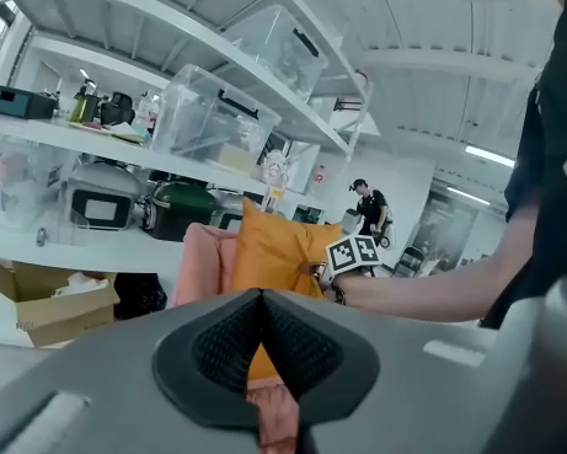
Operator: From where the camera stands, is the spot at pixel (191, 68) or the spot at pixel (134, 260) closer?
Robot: spot at pixel (191, 68)
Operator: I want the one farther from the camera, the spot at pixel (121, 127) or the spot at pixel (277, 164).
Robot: spot at pixel (277, 164)
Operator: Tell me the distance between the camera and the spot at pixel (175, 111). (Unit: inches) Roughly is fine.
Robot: 17
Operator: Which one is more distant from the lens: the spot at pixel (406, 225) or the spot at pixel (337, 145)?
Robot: spot at pixel (406, 225)
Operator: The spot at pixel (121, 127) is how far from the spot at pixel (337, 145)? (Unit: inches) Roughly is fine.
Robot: 46
